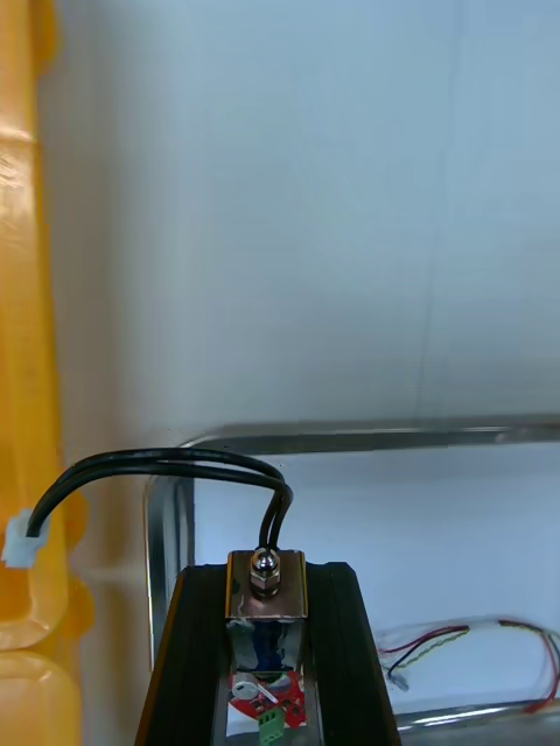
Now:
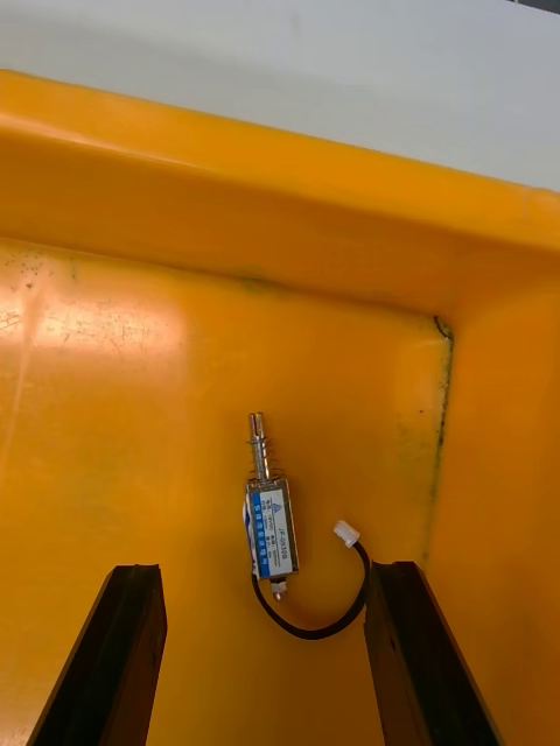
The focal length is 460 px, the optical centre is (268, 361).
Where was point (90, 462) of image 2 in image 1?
out of view
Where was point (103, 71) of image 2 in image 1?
out of view
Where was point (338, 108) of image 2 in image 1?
out of view
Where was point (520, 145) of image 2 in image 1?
out of view
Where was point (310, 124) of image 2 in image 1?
out of view
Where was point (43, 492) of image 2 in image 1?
out of view
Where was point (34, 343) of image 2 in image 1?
out of view
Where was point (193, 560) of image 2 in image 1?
out of view
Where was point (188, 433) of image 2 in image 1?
out of view
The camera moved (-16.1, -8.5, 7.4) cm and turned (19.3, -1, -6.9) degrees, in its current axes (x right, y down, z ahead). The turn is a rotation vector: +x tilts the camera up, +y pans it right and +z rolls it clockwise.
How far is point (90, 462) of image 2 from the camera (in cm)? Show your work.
Match in image 1: out of view, so can't triangulate
Depth ≈ 15.6 cm
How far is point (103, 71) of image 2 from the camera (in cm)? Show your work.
Match in image 1: out of view, so can't triangulate
Depth ≈ 17.4 cm
